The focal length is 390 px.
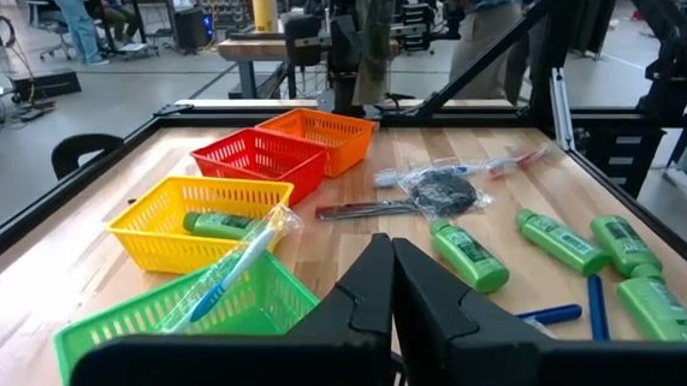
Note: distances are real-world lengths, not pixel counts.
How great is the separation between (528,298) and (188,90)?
168.79 inches

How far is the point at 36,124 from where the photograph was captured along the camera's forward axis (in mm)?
3408

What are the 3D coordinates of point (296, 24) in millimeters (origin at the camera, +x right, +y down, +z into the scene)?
(-60, -215, 500)

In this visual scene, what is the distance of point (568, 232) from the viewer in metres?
0.400

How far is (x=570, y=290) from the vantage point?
1.192ft

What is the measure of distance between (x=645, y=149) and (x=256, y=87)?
157.1 cm

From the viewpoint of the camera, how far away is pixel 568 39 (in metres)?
0.670

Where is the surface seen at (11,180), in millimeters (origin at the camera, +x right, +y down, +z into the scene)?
(-2087, -76, 2482)

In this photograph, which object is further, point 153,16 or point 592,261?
point 153,16

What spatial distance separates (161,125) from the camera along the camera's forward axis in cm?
78.2

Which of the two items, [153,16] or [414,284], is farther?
[153,16]

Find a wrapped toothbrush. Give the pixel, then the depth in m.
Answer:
(234, 269), 0.315 m

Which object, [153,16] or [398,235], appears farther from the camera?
[153,16]

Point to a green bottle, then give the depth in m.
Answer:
[220,223], 0.427 m

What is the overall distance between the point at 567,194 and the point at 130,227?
1.761ft

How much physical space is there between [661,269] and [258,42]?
1743mm

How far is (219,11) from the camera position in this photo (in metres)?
5.047

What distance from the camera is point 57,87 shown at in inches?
156.85

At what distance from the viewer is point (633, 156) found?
75.5cm
